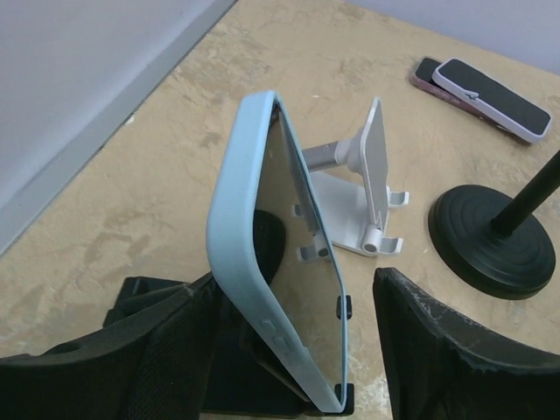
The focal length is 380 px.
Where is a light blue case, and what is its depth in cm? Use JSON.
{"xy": [231, 254], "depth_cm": 8.4}
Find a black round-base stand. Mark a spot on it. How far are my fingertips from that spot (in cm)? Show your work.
Where the fingertips would meet: pixel (306, 277), depth ≈ 14.8 cm
Black round-base stand: pixel (501, 262), depth ≈ 29.7 cm
Forward = object depth - fingertip depth = 29.7 - 14.8 = 14.9 cm
Right of the fingertips ≈ 14.7 cm
Down from the fingertips ≈ 1.4 cm
Total distance = sqrt(forward^2 + right^2 + down^2) = sqrt(14.9^2 + 14.7^2 + 1.4^2) = 21.0 cm
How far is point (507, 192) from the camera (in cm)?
38.4
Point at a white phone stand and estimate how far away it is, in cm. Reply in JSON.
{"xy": [354, 206], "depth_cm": 30.7}
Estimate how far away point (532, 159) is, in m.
0.437
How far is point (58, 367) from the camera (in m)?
0.061
